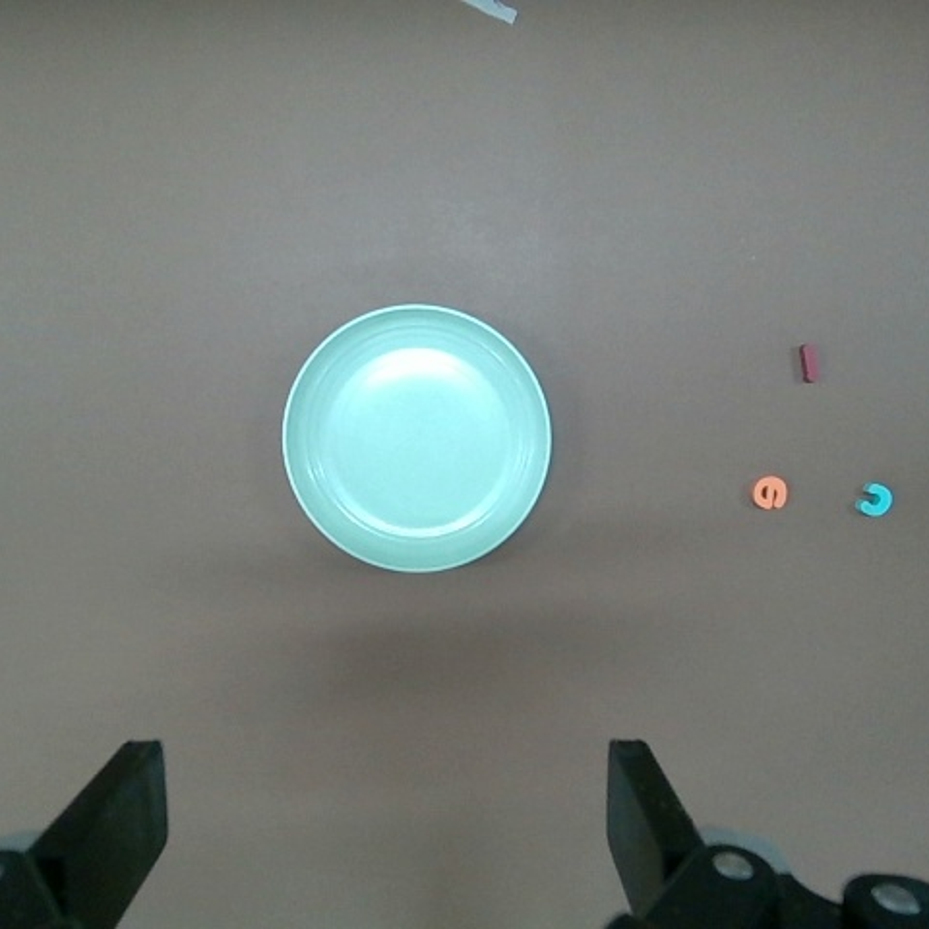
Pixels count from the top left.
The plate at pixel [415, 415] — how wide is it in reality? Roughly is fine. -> Roughly 20 centimetres.
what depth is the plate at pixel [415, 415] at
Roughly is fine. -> Roughly 57 centimetres.
